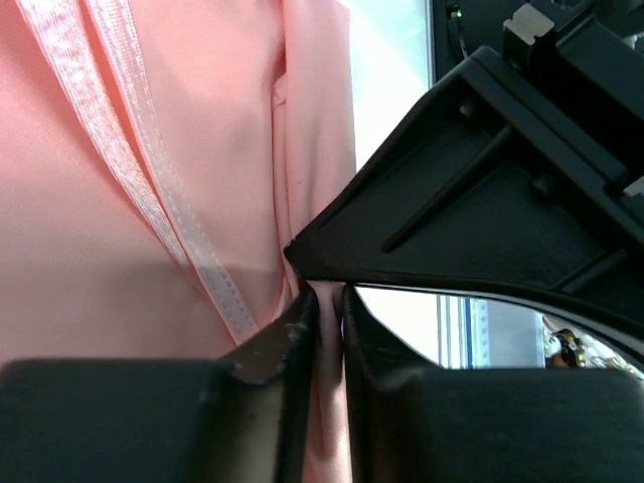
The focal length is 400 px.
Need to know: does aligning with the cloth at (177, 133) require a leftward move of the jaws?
Yes.
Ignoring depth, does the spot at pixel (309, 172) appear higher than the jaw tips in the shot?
Yes.
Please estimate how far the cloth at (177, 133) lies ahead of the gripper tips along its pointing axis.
That'd be 0.5 in.
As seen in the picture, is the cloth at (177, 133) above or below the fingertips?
In the picture, the cloth at (177, 133) is above the fingertips.
